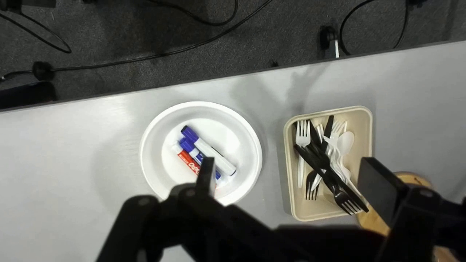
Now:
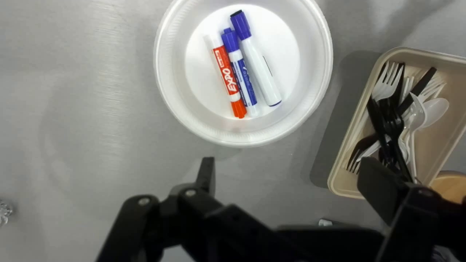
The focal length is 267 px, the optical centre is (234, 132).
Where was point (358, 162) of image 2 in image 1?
[313, 190]
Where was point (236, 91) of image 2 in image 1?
hidden
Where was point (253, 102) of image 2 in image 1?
[217, 177]
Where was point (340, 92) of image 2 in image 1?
[278, 148]
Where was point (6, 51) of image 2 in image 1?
[53, 195]
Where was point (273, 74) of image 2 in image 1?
[225, 153]
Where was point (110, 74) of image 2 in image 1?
[120, 188]
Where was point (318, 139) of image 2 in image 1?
[277, 183]
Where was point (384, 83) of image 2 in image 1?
[301, 136]
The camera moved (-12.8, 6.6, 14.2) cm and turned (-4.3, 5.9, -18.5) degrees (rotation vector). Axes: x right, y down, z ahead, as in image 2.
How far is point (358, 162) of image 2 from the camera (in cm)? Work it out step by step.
Match in image 1: (313, 190)
Lens distortion: small
With the camera's turn undone = (313, 190) rotated by (4.3, -5.9, 18.5) degrees = (265, 185)
Shift in x = 265 - 358 = -93 px
Pixels from centre = 265 - 234 = 31 px
Depth = (focal length * move right - pixels from centre * move ahead) / shift = (267 * (-12.8) - 31 * 14.2) / (-93) = (-3417.6 - 440.2) / (-93) = -3857.8 / (-93) = 41.5 cm
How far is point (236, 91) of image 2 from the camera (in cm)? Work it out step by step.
Match in image 1: hidden, so can't triangulate
Estimated depth ~ 35.6 cm
